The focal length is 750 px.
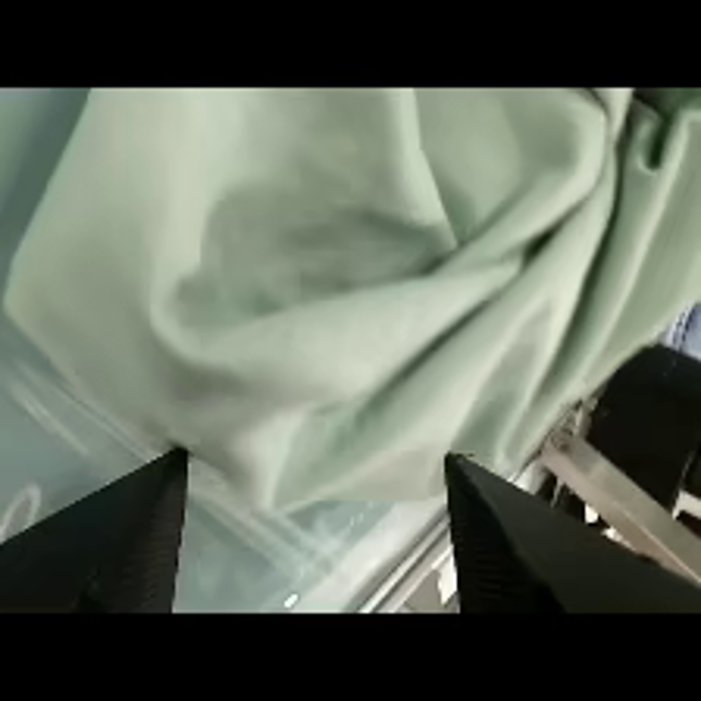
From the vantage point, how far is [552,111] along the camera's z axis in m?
0.189

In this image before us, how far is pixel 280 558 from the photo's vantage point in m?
0.295

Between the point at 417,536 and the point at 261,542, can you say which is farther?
the point at 417,536

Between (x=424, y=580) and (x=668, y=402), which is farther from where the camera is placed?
(x=668, y=402)

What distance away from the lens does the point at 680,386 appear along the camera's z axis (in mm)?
525

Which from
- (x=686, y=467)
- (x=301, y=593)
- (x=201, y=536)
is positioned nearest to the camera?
(x=201, y=536)

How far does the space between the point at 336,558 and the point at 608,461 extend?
0.246m

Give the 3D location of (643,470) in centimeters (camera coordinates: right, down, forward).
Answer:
(22.0, 7.6, 52.4)

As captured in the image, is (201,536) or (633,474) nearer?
(201,536)

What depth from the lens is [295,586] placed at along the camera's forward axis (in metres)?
0.316

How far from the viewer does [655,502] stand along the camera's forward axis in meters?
0.471

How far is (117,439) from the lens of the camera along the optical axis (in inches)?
7.76

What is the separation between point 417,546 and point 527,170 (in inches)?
10.25

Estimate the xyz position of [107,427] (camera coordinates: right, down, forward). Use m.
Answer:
(-0.056, 0.017, 0.193)

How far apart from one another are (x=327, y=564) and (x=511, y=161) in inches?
8.01

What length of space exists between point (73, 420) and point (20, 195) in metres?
0.057

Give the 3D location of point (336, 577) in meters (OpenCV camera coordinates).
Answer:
(0.004, 0.099, 0.345)

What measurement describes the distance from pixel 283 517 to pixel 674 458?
0.340 meters

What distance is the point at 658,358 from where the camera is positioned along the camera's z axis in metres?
0.550

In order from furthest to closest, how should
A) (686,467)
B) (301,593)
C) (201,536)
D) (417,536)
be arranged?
(686,467)
(417,536)
(301,593)
(201,536)

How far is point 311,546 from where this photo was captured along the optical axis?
311mm

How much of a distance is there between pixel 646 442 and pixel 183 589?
0.383 meters

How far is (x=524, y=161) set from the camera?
0.193 metres
